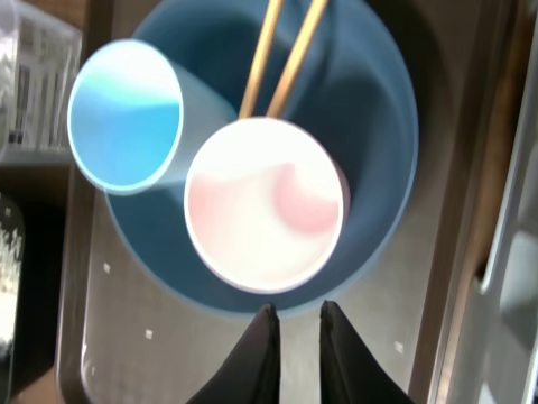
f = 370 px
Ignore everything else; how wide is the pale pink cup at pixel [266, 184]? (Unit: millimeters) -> 78 millimeters.
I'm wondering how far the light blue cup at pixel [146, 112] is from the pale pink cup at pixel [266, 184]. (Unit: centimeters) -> 8.5 centimeters.
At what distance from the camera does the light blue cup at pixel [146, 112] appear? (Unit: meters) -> 0.220 meters.
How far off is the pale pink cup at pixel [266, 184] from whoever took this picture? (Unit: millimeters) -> 221 millimeters.
